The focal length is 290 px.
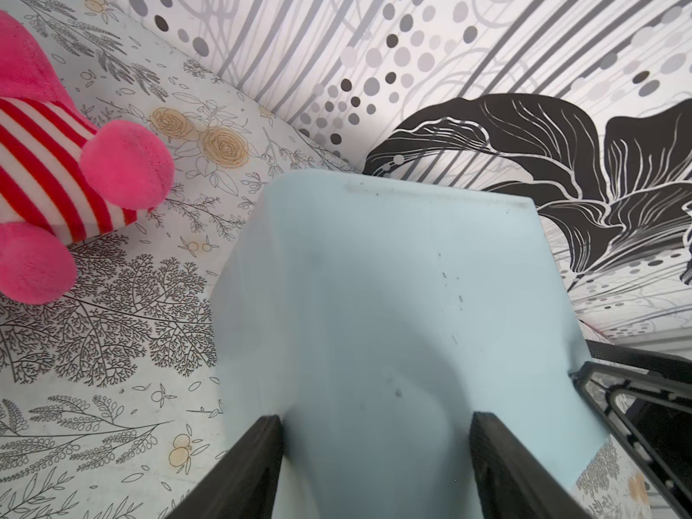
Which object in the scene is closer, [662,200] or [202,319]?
[202,319]

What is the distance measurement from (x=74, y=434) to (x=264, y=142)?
24.0 cm

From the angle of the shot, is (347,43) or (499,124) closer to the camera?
(347,43)

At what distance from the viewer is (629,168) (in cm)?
28.7

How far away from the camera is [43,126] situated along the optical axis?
0.161 metres

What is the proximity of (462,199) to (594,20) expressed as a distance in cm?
19.7

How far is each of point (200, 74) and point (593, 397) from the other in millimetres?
370

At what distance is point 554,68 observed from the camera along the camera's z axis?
22.9cm

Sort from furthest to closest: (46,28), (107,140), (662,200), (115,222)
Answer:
1. (662,200)
2. (46,28)
3. (115,222)
4. (107,140)

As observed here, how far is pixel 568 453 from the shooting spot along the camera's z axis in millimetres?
118

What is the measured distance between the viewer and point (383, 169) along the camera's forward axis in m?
0.345

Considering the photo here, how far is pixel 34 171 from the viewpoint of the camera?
5.84 inches

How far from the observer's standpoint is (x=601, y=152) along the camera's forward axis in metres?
0.278

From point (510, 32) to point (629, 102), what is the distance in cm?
13.0

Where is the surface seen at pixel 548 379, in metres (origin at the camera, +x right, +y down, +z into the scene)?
(0.095, 0.052, 0.128)

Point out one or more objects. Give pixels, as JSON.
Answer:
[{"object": "pink striped plush toy", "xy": [19, 148]}]

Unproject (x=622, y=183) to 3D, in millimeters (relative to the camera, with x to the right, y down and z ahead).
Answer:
(313, -81, 302)

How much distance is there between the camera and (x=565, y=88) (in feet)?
0.784
